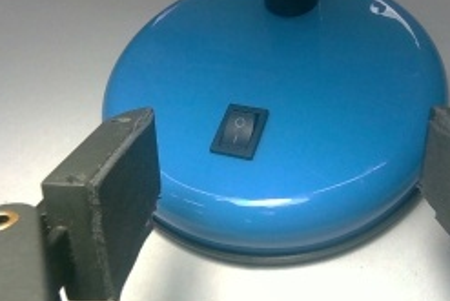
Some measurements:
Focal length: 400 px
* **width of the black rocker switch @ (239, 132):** 14 mm
